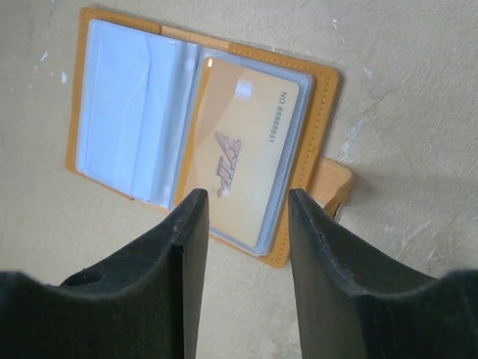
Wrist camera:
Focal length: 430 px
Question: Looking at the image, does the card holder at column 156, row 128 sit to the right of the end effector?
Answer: No

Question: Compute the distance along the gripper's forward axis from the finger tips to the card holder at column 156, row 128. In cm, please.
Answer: 7.8 cm

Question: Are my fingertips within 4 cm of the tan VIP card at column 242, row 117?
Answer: No

